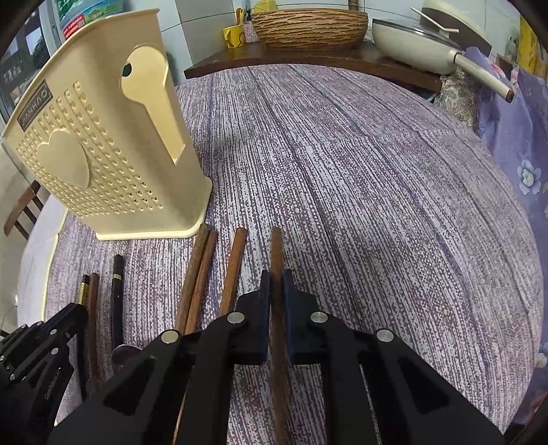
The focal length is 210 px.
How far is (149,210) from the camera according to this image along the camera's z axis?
13.0cm

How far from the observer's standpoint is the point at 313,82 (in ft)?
0.981

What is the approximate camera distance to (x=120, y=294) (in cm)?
13.0

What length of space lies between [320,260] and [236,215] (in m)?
0.072

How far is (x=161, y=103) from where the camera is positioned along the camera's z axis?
0.345ft

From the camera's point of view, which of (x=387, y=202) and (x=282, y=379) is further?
(x=387, y=202)

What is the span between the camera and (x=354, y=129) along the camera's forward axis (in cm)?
21.0

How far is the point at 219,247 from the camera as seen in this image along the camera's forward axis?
148mm

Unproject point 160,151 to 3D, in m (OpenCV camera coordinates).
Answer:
(-0.064, -0.040, 0.104)

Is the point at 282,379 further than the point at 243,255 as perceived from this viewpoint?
No

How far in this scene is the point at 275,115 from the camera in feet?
0.784

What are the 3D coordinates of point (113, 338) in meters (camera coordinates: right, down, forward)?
(-0.120, 0.087, 0.108)

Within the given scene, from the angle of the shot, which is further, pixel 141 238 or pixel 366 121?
pixel 366 121

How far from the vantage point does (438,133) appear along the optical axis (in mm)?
200

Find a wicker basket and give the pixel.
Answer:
[310,25]

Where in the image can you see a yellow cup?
[233, 35]

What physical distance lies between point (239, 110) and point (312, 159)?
146 millimetres

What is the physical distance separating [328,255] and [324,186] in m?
0.060

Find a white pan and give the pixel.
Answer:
(425, 46)

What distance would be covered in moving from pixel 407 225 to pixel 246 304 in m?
0.126

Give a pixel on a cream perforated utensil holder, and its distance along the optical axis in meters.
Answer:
(101, 160), 0.087 meters
